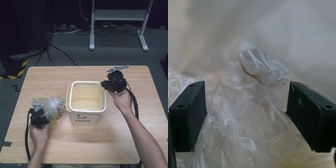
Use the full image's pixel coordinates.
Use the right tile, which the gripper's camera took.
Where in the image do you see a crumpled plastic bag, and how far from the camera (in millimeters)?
(241,115), 93 millimeters

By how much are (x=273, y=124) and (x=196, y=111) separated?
4.7cm

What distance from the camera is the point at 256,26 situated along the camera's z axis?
14.2 cm

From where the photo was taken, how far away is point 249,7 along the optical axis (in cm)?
13.8

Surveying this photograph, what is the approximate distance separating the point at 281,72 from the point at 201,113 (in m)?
0.071

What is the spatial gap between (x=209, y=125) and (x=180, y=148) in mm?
22

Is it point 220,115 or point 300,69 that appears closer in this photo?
point 220,115

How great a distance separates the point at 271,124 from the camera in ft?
0.308

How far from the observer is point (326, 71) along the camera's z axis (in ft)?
0.485

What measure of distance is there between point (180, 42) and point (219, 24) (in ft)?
0.129

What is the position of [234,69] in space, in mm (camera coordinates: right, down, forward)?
(-14, -11, 115)

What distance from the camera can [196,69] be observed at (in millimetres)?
111

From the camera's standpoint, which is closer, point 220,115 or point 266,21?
point 220,115

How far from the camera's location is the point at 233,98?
97 millimetres

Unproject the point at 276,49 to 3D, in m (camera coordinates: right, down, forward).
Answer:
(0.022, -0.031, 0.144)

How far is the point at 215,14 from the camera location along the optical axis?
138 mm

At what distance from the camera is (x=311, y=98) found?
0.082 metres

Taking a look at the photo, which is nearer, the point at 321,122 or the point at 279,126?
the point at 321,122
